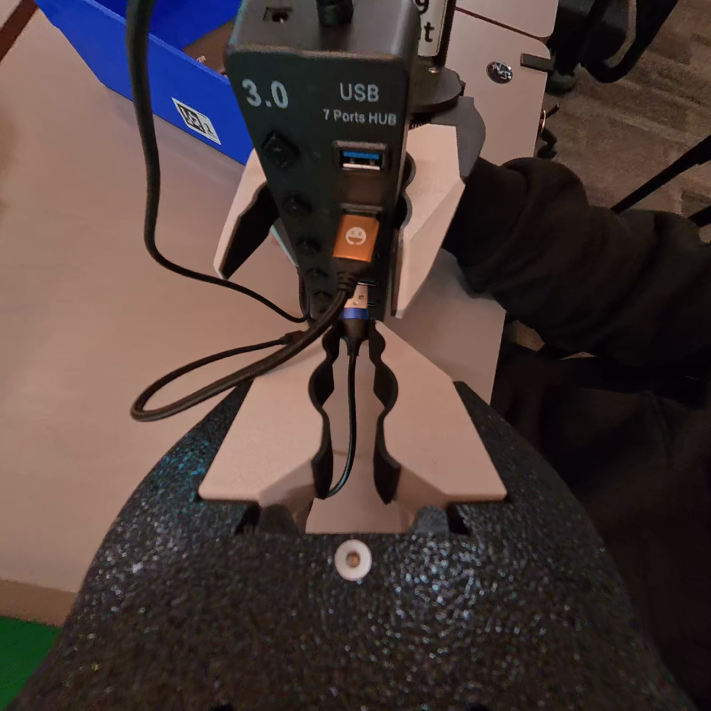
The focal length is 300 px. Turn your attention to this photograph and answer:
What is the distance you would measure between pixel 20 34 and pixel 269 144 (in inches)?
19.43

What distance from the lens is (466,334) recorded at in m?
0.313

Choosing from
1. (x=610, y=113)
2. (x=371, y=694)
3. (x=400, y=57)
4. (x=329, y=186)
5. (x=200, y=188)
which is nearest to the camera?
(x=371, y=694)

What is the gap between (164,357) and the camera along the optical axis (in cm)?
27.5

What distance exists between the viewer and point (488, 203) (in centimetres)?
23.5

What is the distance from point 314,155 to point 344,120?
0.048 feet

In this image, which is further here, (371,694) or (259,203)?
(259,203)

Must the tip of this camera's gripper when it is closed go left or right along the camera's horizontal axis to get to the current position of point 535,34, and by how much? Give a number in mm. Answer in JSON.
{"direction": "right", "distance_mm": 249}

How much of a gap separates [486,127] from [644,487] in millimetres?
407

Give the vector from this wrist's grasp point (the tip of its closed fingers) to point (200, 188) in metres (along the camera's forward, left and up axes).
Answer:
(0.158, 0.161, 0.159)

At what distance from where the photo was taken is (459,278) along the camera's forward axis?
12.77 inches

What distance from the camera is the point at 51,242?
0.927ft

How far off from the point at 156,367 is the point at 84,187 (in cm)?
19.9

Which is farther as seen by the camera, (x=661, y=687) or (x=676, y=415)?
(x=676, y=415)

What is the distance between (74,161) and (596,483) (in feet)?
1.819

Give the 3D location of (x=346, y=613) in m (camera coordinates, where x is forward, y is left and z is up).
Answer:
(0.044, 0.001, -0.038)

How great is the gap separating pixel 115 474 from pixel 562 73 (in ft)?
4.309

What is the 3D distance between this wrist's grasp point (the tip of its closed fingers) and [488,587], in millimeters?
119

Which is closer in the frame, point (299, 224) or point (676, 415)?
point (299, 224)

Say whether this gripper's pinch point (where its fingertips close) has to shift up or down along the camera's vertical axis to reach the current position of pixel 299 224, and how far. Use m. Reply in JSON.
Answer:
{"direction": "up", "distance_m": 0.038}

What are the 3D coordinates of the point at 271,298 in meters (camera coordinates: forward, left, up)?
(0.297, 0.083, 0.057)

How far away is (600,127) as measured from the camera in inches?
53.91

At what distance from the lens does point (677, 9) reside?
1.592 meters

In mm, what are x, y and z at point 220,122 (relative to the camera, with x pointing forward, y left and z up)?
(269, 122, 210)

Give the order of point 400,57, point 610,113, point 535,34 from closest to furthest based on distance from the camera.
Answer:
point 400,57, point 535,34, point 610,113

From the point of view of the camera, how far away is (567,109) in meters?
1.365

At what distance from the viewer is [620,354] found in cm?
31.5
